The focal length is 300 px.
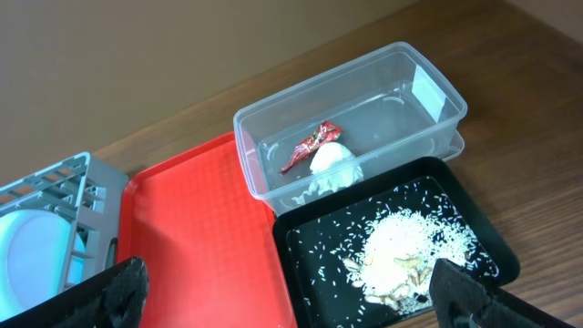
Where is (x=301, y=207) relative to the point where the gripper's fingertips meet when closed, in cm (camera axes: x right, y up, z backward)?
(1.9, -3.1, -35.0)

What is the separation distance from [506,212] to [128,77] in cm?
72.5

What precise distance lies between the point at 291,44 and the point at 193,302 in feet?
1.840

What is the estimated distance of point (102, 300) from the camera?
7.3 cm

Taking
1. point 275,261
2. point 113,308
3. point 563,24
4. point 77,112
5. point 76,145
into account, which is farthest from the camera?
point 76,145

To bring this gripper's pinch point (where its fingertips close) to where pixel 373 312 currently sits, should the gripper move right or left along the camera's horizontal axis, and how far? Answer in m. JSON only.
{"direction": "right", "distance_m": 0.108}

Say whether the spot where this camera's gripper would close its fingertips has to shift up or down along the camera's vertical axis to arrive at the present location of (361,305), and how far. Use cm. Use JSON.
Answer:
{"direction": "down", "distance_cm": 15.2}

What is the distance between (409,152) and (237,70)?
449 millimetres

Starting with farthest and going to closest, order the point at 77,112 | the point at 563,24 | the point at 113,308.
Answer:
the point at 77,112, the point at 563,24, the point at 113,308

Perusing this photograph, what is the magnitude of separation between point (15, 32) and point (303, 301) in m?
0.663

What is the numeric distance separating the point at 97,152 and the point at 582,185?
3.072 ft

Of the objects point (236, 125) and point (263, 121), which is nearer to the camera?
point (236, 125)

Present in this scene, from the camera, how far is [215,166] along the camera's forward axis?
59.1 cm

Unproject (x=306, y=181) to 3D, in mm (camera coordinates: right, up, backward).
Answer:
(24, -25, -398)

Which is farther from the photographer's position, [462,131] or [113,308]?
[462,131]

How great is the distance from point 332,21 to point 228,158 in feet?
1.274

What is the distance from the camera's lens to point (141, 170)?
0.650 m

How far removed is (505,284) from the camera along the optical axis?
13.87 inches

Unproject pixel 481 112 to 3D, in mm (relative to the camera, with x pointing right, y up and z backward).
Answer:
(319, 84, -485)

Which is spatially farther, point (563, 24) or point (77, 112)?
point (77, 112)

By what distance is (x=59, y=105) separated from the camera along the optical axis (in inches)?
25.03

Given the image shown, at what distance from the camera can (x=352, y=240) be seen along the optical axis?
43.3 centimetres

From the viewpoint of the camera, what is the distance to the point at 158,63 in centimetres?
62.9

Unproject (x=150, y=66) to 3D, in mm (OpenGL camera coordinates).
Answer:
(-294, 207, -627)

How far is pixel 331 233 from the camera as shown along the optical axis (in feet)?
1.472

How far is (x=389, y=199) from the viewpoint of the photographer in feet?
1.475

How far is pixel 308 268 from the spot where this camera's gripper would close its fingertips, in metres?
0.357
